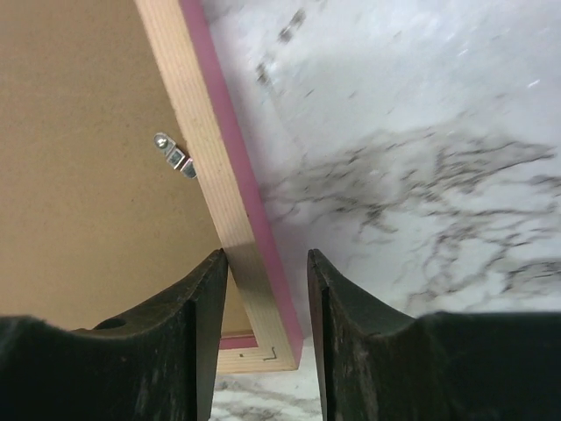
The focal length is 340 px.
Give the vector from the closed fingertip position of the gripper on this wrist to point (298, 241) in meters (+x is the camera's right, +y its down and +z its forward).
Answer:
(0.013, -0.006, 0.008)

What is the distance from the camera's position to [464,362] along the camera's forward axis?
0.031 meters

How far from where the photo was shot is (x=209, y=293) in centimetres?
10.6

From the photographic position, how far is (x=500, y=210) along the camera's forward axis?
134 millimetres

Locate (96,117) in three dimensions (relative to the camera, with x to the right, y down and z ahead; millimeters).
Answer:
(-81, -41, 147)

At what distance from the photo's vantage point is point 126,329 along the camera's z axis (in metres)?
0.069

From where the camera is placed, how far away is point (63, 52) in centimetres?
14.1

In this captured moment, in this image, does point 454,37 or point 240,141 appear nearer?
point 454,37

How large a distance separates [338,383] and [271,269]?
0.080 metres

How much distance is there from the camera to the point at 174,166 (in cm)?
14.6

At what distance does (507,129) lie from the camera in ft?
0.406

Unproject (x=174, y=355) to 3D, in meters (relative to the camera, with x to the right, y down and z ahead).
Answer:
(-0.023, 0.031, 0.073)

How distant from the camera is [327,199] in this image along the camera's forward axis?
0.147 metres

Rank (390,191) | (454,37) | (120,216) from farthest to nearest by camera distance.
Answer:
(120,216)
(390,191)
(454,37)

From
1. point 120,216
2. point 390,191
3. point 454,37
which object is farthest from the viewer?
point 120,216

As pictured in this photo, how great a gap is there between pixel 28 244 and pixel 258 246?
130 mm

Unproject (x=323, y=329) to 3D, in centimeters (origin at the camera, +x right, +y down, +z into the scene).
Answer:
(1.1, 3.2, 9.4)

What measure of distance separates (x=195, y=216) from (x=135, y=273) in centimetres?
4.9

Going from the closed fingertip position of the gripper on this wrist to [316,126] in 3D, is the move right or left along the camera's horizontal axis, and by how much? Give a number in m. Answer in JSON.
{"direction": "right", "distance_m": 0.019}

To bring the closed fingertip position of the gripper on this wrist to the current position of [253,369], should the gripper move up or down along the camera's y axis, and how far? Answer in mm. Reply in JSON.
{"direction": "down", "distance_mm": 52}

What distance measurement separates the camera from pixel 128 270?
172 millimetres

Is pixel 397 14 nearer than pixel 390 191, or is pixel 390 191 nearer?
pixel 397 14

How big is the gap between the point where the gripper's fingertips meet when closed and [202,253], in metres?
0.034

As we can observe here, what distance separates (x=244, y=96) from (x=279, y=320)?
94 mm

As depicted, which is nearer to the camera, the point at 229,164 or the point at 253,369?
the point at 229,164

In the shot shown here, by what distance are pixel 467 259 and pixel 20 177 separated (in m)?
0.211

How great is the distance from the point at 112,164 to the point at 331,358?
12.7 cm
